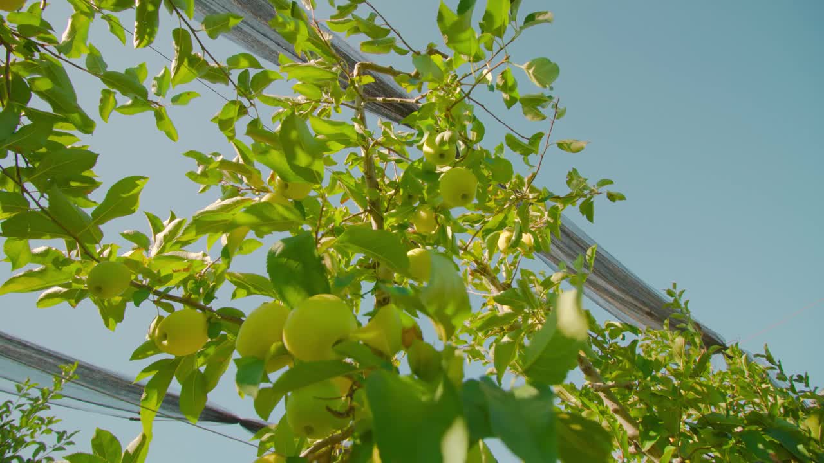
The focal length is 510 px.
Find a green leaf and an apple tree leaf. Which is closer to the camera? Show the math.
Green leaf: pixel (556, 342), depth ≈ 38.9 cm
Apple tree leaf: pixel (376, 245), depth ≈ 57.8 cm
Comparison: 38.9 < 57.8
Answer: green leaf
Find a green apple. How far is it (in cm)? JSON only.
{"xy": [318, 327], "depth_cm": 49.5}
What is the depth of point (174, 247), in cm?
82.3
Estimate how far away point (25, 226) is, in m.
0.721
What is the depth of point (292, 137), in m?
0.626
